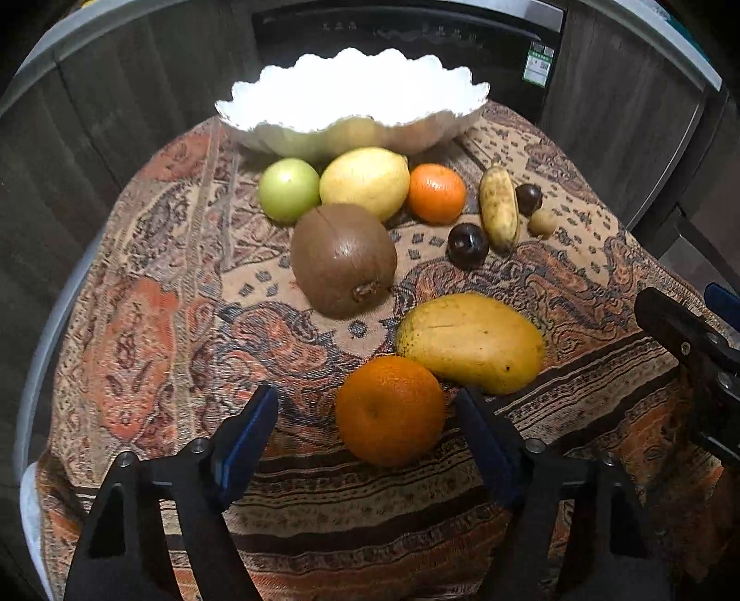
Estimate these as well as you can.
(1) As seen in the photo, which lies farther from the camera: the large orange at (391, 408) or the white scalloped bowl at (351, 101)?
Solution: the white scalloped bowl
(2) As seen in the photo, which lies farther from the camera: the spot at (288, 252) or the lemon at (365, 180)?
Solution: the spot at (288, 252)
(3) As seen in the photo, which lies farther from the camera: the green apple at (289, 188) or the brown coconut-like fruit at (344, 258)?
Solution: the green apple
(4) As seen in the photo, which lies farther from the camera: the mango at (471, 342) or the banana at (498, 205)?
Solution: the banana
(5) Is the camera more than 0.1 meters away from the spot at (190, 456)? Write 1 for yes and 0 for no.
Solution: 0
